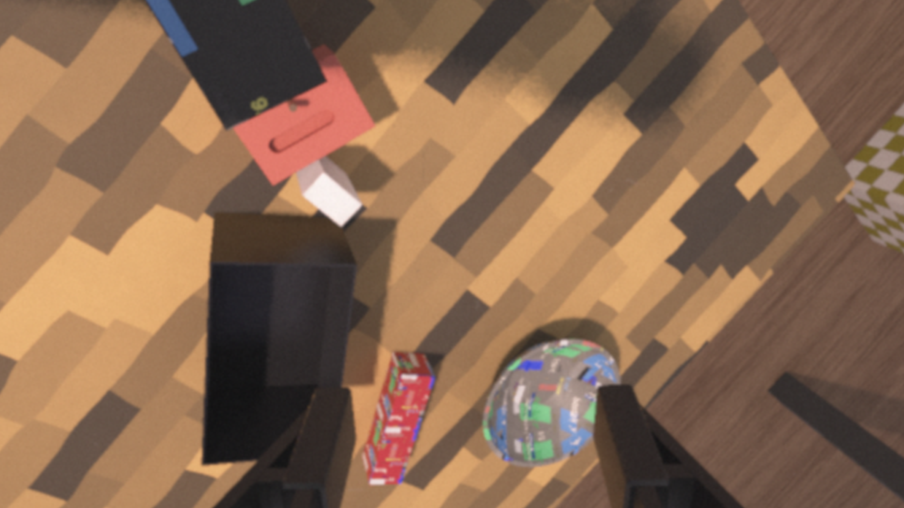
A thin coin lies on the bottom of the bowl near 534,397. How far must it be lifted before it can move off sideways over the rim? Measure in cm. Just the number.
4.0
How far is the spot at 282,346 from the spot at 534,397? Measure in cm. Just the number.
25.8
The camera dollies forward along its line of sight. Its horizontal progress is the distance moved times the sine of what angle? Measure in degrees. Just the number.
30
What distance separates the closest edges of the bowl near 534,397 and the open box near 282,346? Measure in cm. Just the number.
14.1
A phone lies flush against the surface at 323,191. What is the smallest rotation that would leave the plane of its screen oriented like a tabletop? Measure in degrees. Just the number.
1
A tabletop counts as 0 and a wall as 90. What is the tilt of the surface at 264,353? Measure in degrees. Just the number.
0
